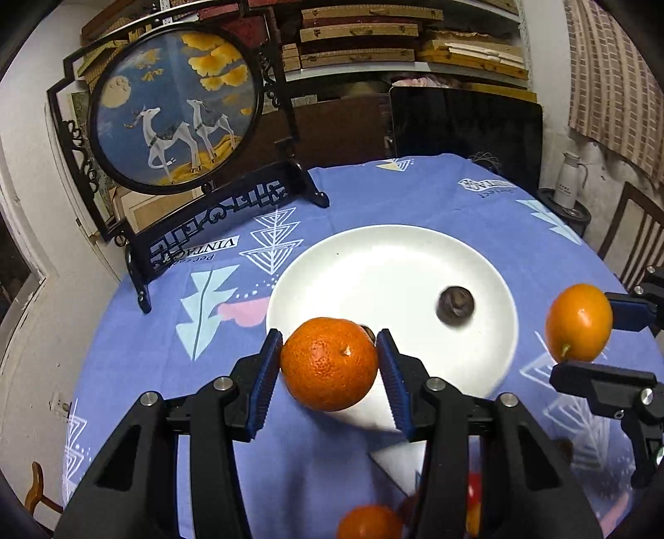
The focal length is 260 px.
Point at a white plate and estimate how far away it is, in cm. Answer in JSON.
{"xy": [384, 275], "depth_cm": 30.5}
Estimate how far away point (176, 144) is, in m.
0.321
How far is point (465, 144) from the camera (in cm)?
100.3
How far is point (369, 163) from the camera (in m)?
0.612
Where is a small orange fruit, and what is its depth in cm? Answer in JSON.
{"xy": [328, 356], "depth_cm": 10.0}
